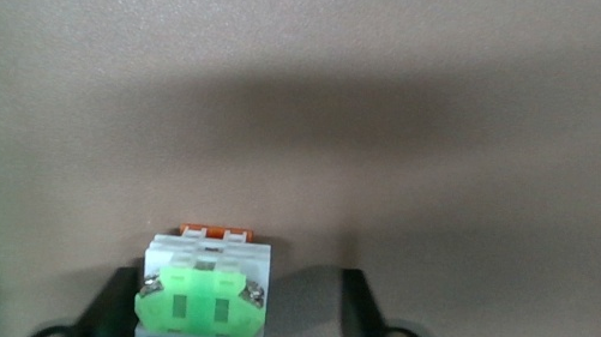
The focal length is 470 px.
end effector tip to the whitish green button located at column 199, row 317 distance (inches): 1.4
